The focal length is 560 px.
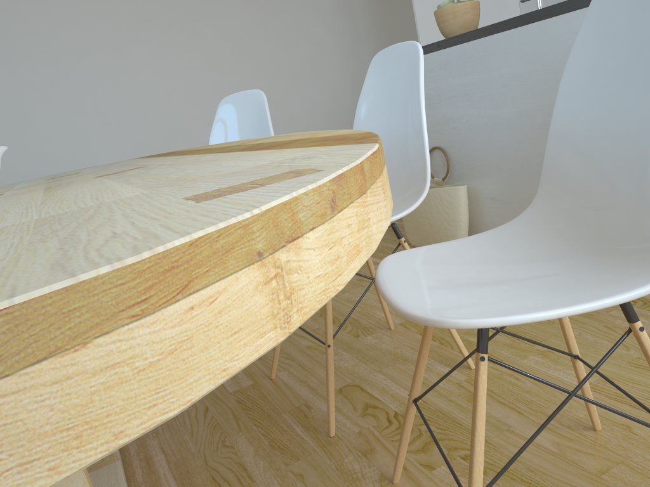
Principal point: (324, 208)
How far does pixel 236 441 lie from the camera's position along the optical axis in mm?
1417

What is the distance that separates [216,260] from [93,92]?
4448mm

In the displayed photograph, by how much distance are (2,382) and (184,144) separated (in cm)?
455

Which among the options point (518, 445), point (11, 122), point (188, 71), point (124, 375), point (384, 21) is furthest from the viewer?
point (384, 21)

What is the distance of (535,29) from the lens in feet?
6.51

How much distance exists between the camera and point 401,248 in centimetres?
286

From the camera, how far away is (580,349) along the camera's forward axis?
1.52 meters

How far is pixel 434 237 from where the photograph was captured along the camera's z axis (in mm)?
2617

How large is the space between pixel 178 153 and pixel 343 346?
817 millimetres

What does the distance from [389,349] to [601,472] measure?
0.76m

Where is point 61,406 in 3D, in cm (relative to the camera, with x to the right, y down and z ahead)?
(-9, 7, 19)

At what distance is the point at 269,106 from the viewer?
487cm

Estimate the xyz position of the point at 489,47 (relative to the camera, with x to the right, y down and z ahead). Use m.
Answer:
(0.64, -0.63, 2.20)

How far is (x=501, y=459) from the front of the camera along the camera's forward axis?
1150mm

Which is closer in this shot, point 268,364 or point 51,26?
point 268,364

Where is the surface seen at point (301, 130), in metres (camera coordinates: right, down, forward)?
(-0.21, -0.70, 5.02)

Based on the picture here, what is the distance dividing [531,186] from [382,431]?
1252 millimetres

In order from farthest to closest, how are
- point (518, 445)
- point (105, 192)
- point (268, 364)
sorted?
point (268, 364) > point (518, 445) > point (105, 192)

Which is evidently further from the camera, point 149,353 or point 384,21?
point 384,21

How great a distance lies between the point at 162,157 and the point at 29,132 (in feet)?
10.5

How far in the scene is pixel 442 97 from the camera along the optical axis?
2528 millimetres

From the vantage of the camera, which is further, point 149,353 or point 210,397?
point 210,397

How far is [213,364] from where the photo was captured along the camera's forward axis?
241 mm
